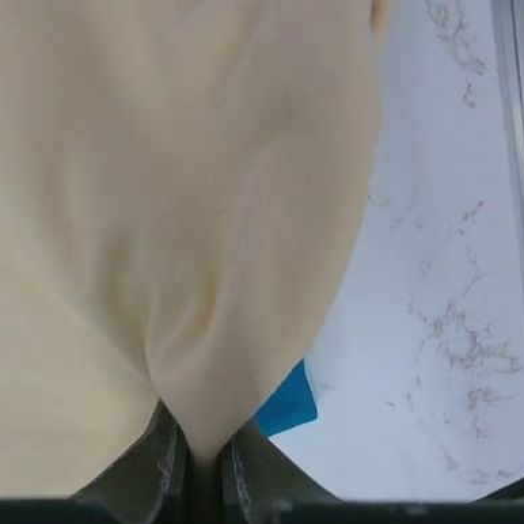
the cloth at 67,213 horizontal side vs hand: left
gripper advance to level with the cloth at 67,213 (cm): 7.8
